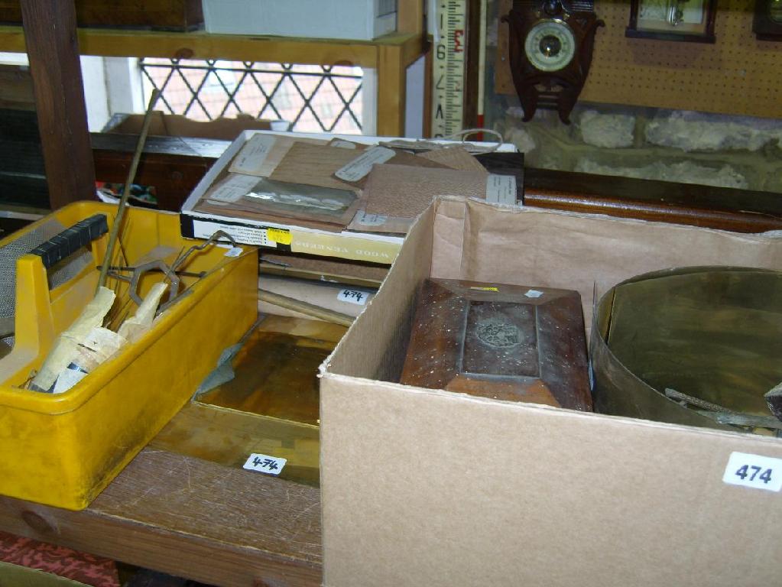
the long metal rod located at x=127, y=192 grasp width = 1 centimeter
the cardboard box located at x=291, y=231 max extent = 38 centimeters
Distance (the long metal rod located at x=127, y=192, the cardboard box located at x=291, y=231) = 19 centimeters
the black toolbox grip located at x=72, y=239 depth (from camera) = 117 centimeters
